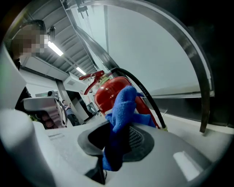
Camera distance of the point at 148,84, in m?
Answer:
0.388 m.
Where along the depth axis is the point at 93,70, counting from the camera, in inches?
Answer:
179.8 in.
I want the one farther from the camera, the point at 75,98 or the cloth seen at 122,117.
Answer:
The point at 75,98.
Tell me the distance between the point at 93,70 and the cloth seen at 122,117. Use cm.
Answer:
539.7 cm.
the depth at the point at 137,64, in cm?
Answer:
35.2 cm.
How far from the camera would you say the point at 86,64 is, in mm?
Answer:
3462 mm.
